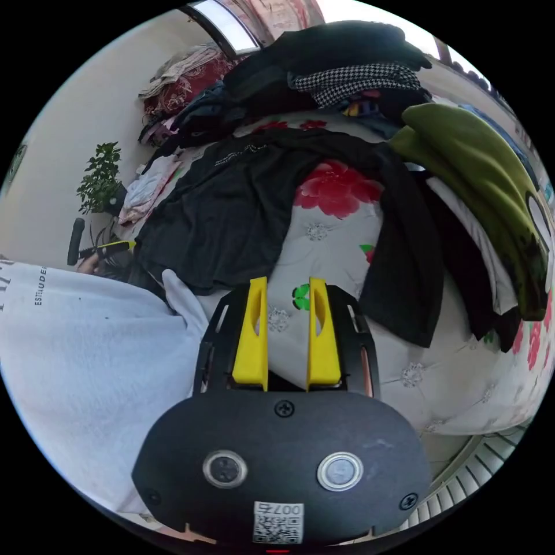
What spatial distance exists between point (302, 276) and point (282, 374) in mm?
149

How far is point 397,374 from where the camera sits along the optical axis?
0.16 m

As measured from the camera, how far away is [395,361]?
164 mm

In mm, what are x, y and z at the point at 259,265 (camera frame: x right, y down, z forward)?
(-31, -27, 263)

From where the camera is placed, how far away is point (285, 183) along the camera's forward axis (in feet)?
0.97

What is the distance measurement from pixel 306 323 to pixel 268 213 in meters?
0.20

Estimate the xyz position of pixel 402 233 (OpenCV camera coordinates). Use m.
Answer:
(0.186, -0.073, 0.197)

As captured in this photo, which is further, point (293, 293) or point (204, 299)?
point (204, 299)

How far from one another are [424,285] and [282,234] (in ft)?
0.76

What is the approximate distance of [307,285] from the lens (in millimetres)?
231

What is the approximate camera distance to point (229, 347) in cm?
7.1

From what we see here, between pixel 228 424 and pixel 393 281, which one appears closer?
pixel 228 424

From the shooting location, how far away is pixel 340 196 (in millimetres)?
254

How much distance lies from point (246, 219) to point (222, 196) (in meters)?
0.12

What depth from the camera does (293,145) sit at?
1.055 feet

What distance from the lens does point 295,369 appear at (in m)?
0.21

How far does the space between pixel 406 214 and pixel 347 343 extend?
9.26 inches

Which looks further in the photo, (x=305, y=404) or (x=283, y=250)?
(x=283, y=250)

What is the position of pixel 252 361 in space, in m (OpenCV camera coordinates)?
(-0.011, 0.034, 0.065)

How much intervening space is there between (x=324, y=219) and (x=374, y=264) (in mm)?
110

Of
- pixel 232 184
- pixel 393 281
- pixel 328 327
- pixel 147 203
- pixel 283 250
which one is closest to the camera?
pixel 328 327

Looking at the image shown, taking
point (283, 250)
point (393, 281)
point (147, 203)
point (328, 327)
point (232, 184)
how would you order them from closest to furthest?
1. point (328, 327)
2. point (393, 281)
3. point (283, 250)
4. point (232, 184)
5. point (147, 203)

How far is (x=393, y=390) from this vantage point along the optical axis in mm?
153
